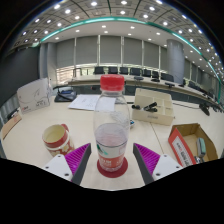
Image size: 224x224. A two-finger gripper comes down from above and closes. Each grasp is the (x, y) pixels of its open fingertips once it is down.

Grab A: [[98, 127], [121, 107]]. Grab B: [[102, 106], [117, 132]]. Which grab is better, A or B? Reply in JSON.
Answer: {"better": "B", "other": "blocked"}

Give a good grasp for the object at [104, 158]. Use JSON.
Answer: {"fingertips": [[89, 117], [132, 113]]}

